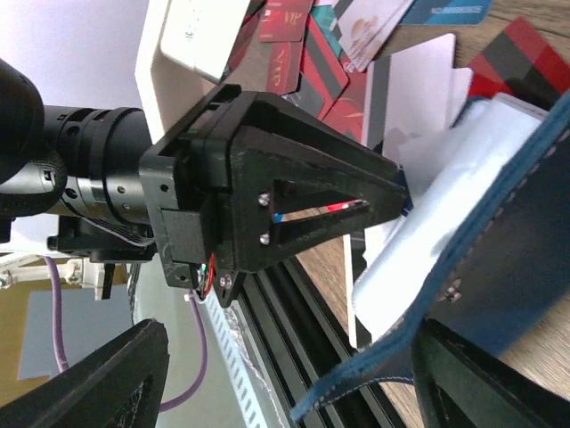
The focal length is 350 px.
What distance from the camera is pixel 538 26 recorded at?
0.440 ft

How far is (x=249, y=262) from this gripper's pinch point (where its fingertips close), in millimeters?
67

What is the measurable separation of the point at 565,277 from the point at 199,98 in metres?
0.161

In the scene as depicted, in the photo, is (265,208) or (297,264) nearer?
(265,208)

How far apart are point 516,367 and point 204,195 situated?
5.51 inches

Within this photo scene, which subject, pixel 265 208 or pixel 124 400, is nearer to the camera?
pixel 124 400

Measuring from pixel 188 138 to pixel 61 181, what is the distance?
0.071 m

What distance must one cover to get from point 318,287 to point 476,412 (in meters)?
0.179

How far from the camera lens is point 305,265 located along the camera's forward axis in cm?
25.7

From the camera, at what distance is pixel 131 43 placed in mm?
534

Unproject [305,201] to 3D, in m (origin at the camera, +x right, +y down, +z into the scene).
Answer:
(0.013, -0.007, 0.193)

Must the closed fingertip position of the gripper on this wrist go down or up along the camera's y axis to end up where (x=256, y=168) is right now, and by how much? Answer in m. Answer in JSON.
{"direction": "up", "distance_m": 0.052}

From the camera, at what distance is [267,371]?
29.3 centimetres

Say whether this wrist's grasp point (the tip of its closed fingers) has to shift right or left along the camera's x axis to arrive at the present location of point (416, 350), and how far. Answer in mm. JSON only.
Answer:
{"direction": "right", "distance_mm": 35}

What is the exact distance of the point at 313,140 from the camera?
6.76 inches

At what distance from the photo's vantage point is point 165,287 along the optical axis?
1.948 ft

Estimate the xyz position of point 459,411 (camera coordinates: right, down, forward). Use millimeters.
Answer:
(40, 45, 78)

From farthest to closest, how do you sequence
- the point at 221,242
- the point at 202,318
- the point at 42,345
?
the point at 42,345
the point at 202,318
the point at 221,242

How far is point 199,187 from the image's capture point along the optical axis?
0.138 m

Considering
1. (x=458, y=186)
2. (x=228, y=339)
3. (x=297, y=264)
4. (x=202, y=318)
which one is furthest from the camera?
(x=202, y=318)

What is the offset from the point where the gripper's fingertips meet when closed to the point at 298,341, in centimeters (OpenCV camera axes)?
(1.0, 6.0, 16.2)

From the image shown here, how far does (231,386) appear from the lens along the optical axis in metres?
0.350

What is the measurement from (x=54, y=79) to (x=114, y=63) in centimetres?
9.0

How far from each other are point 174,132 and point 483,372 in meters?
0.122

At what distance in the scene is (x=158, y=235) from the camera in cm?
13.4

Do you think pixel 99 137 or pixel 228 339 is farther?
pixel 228 339

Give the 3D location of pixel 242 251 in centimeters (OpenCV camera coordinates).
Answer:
(-1.8, 1.7, 15.5)
